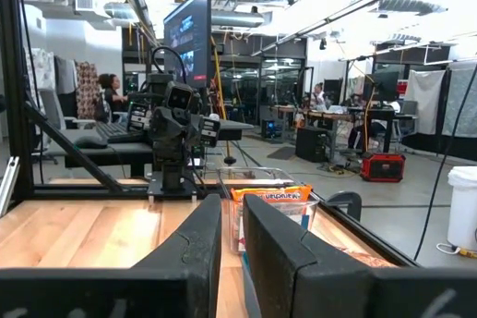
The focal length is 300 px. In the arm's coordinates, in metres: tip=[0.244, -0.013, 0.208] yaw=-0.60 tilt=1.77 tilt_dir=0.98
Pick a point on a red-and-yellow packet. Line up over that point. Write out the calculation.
Red-and-yellow packet: pixel (295, 193)
Going straight down, the gripper lands: below the image
Error right in the image: about 0.141 m
Error up in the image: about 0.375 m
Image right, in the arm's axes = (cos(yaw), sin(yaw)) = (cos(-0.60), sin(-0.60)) = (0.825, -0.565)
Image up, in the arm's axes = (-sin(yaw), cos(yaw)) = (0.565, 0.825)
Move = error right * image right + error up * image up = 0.141 * (0.825, -0.565) + 0.375 * (0.565, 0.825) = (0.328, 0.230) m
Goal = tip + move = (0.244, -0.013) + (0.328, 0.230) = (0.572, 0.217) m
Length of the move = sqrt(0.328^2 + 0.230^2) = 0.401 m
Lined up to begin with (within 0.02 m)? 0.401 >= 0.02, so no
